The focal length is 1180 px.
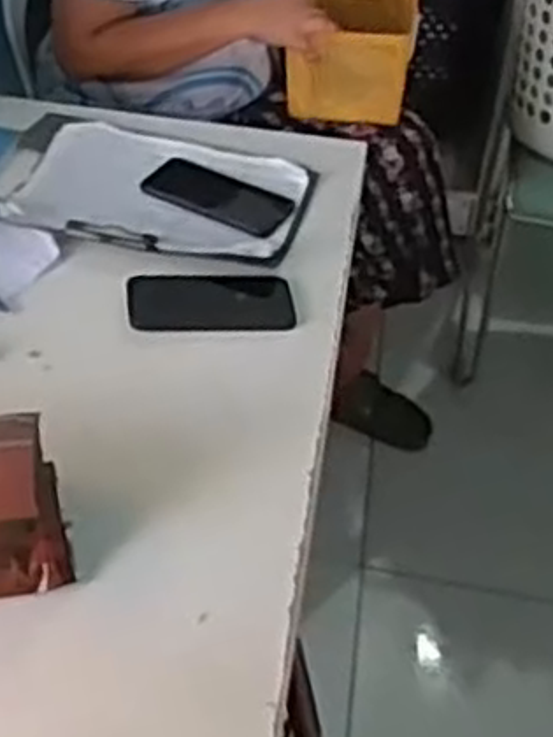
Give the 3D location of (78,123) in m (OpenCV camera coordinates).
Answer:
(-0.237, -0.293, 1.373)

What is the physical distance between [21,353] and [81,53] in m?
0.645

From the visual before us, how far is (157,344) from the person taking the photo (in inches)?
42.55

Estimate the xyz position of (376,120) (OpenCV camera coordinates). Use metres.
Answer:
(0.147, -0.363, 1.705)

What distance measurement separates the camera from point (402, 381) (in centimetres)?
217.9

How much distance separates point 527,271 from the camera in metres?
2.245

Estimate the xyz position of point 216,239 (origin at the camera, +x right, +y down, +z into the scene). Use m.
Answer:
(-0.060, -0.130, 1.180)

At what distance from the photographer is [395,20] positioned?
68.58 inches

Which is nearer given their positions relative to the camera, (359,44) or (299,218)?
(299,218)

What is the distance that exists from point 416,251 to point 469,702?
2.109 ft

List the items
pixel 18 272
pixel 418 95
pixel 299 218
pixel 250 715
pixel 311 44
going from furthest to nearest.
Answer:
pixel 418 95 → pixel 311 44 → pixel 299 218 → pixel 18 272 → pixel 250 715

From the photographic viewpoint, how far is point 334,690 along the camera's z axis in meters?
1.666

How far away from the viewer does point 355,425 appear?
210.4cm

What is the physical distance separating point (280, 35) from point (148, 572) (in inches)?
37.64

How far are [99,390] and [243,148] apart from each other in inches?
17.71

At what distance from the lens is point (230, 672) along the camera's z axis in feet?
2.714

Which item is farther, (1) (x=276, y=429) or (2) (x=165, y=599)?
(1) (x=276, y=429)

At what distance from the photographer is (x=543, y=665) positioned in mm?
1770

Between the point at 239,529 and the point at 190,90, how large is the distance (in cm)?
92.9

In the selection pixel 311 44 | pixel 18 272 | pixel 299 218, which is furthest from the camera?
pixel 311 44

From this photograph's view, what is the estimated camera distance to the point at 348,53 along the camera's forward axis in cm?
164.3

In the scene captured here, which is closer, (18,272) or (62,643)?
(62,643)

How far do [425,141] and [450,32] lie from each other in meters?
0.720
